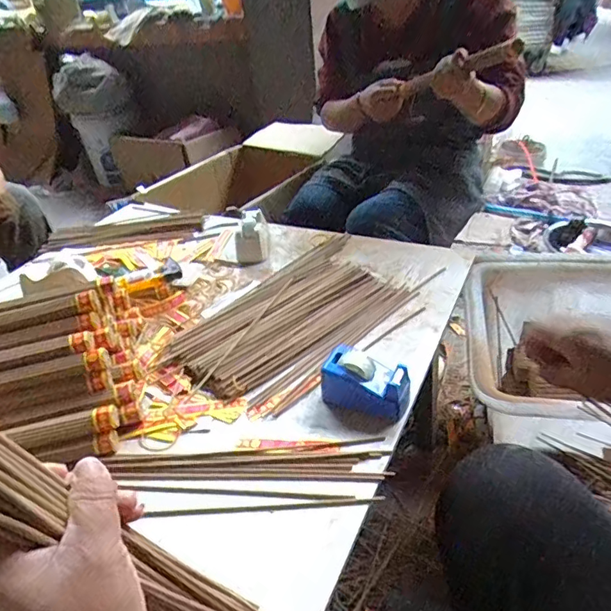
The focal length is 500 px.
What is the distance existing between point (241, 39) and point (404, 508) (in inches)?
78.40

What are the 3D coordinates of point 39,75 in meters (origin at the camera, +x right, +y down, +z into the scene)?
(-1.285, -1.109, 2.423)

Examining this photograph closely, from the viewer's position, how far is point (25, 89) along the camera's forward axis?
7.928ft

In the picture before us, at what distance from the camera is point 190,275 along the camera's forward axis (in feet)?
2.823

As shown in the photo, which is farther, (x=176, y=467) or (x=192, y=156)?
(x=192, y=156)

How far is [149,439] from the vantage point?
22.65 inches

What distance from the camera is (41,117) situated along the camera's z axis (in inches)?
95.23

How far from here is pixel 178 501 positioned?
0.501 meters

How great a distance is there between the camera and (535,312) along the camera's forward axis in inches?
40.81

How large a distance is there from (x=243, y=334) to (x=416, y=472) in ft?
1.633

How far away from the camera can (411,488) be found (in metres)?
0.952

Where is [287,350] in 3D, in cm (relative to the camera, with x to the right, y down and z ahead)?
(-2.5, 6.1, 69.0)

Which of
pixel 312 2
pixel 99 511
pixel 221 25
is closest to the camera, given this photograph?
pixel 99 511

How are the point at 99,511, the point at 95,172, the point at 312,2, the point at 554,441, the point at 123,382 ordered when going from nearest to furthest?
the point at 99,511 < the point at 123,382 < the point at 554,441 < the point at 312,2 < the point at 95,172

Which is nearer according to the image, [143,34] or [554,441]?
[554,441]

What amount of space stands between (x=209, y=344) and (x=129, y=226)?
1.623 feet

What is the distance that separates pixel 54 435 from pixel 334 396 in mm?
313

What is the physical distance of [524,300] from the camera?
101.6 centimetres

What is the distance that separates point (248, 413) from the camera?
597mm

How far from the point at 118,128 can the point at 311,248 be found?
171.8 centimetres

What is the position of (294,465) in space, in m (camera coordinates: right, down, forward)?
(-0.011, 0.170, 0.534)

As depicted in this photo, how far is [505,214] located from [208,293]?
4.214 ft

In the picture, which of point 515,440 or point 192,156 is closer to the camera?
point 515,440
